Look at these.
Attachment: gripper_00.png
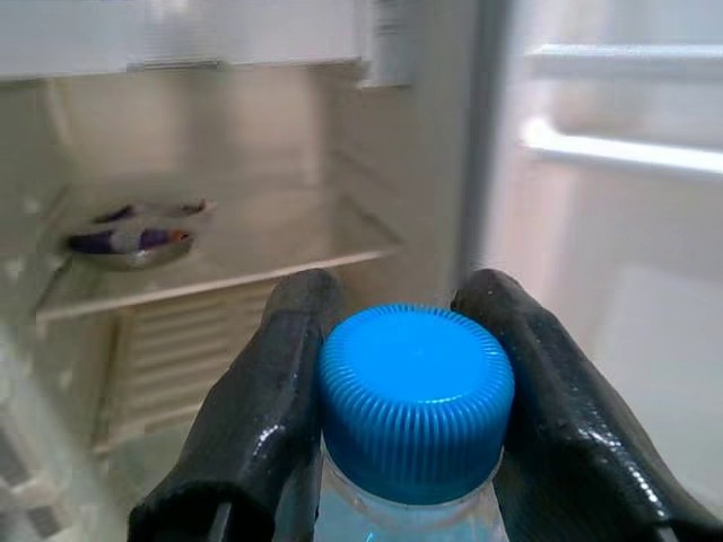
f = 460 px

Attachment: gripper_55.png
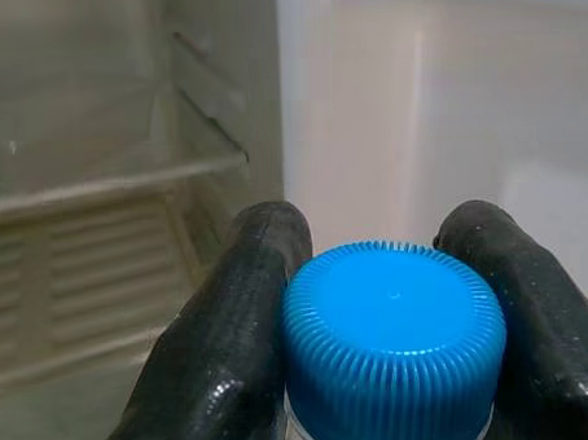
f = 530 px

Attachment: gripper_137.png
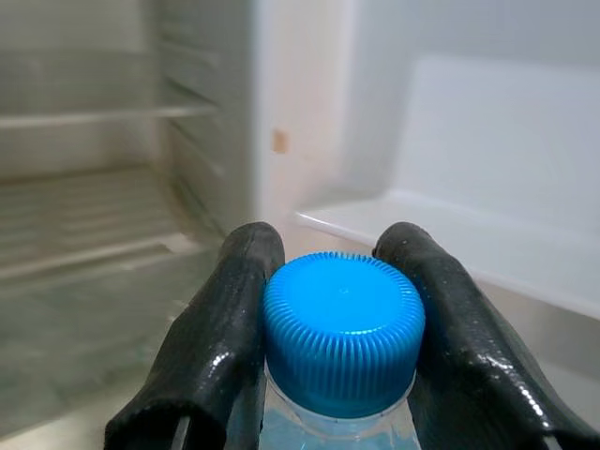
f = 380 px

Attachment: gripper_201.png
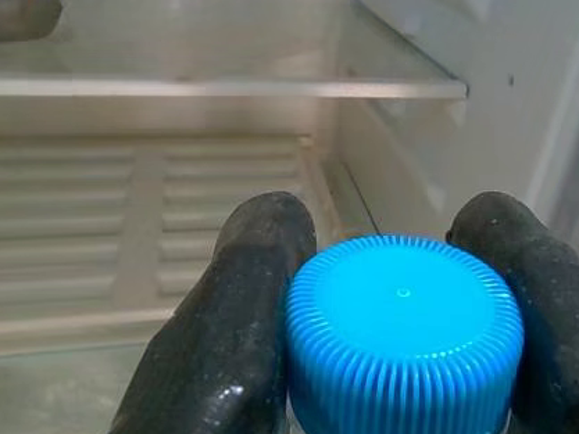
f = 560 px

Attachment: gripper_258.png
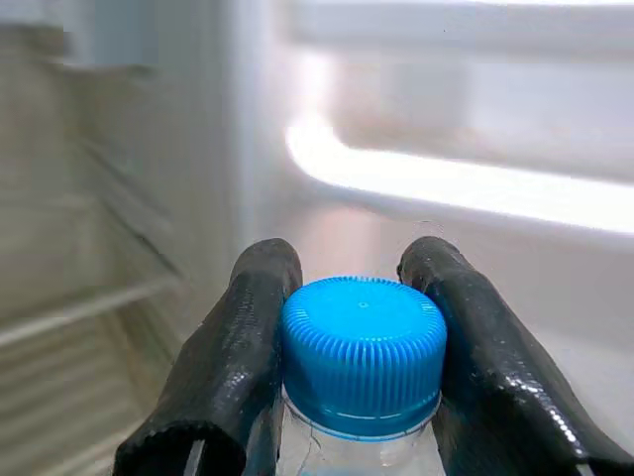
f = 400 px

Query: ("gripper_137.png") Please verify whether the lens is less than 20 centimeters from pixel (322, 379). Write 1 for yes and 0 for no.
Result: 1
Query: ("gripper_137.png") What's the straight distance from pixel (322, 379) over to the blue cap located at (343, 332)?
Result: approx. 0.9 centimeters
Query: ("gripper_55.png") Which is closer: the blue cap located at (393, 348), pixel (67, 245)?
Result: the blue cap located at (393, 348)
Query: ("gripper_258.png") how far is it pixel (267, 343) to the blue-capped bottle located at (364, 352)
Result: approx. 1.5 centimeters
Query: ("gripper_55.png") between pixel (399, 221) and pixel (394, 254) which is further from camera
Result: pixel (399, 221)
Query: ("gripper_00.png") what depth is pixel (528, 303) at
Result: approx. 8.1 centimeters
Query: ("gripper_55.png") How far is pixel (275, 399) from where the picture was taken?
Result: approx. 6.5 centimeters
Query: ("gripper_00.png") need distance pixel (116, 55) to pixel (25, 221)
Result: approx. 18.6 centimeters
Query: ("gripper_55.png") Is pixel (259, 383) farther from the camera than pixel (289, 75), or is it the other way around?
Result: pixel (289, 75)
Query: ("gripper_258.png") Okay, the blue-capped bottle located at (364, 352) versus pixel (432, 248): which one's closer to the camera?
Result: the blue-capped bottle located at (364, 352)
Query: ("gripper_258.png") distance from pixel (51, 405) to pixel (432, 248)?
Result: approx. 47.7 centimeters
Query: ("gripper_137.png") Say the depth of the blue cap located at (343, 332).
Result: approx. 6.2 centimeters
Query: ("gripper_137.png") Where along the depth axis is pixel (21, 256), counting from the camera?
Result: approx. 36.2 centimeters
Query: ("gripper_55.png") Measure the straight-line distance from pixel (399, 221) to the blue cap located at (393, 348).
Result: approx. 18.2 centimeters
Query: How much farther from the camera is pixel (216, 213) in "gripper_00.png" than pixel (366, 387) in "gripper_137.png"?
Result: 57.9 centimeters
